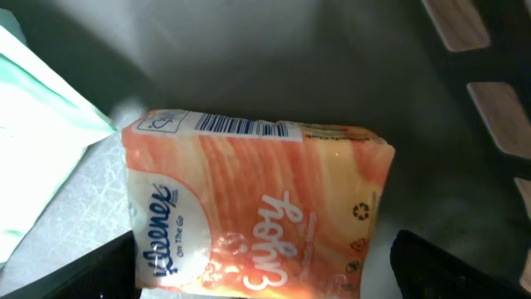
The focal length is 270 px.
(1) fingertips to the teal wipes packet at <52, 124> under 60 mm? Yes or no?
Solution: no
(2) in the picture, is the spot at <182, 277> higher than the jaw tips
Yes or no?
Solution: no
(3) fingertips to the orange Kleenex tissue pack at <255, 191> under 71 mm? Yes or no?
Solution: yes
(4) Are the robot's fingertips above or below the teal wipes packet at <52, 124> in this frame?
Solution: below
